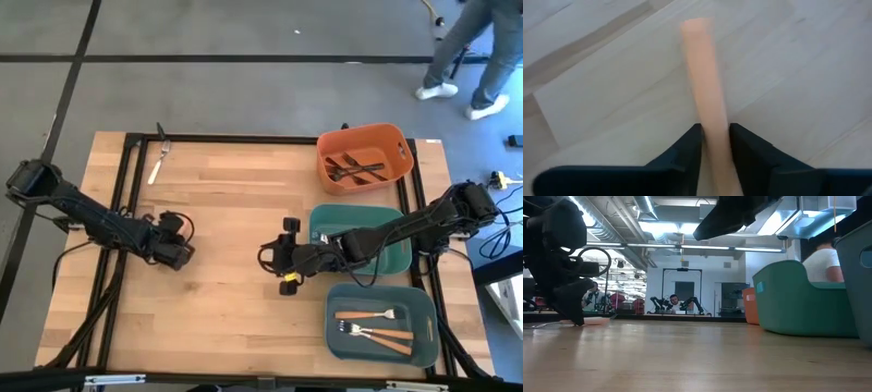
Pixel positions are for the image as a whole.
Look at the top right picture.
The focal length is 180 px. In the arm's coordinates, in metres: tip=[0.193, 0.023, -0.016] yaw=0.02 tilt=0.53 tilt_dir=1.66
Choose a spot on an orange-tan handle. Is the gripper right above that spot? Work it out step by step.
Orange-tan handle: pixel (706, 86)
Where the gripper would land: (715, 130)
Gap right in the image ≈ -0.005 m
Gap up in the image ≈ 0.027 m
Image right, in the arm's axes = (cos(yaw), sin(yaw)) = (cos(0.02), sin(0.02)) = (1.000, 0.020)
Image up, in the arm's axes = (-sin(yaw), cos(yaw)) = (-0.020, 1.000)
Move = gap right × image right + gap up × image up = -0.005 × (1.000, 0.020) + 0.027 × (-0.020, 1.000) = (-0.006, 0.027) m
Target = tip + move = (0.193, 0.023) + (-0.006, 0.027) = (0.187, 0.050) m
Length of the move = √((-0.006)² + 0.027²) = 0.028 m
Lined up (within 0.02 m)? 0.028 ≥ 0.02, so no
